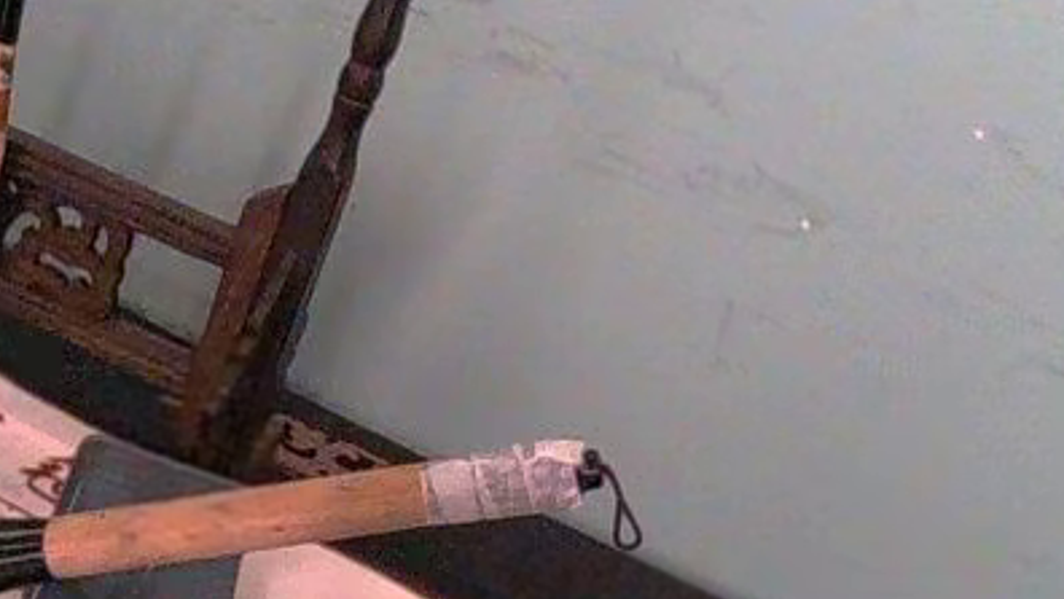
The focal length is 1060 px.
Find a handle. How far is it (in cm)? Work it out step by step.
Pixel: (536, 476)
Opposite edges: (43, 554), (588, 470)
Apparent size = sqrt((588 - 43)^2 + (554 - 470)^2) = 551 px
Actual size: about 11.3 cm
Depth = focal length * actual size / apparent size = 1060 * 11.3 / 551 = 21.7 cm
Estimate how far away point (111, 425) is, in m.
0.387
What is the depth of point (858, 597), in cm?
42.9
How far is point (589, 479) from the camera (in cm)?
21.2
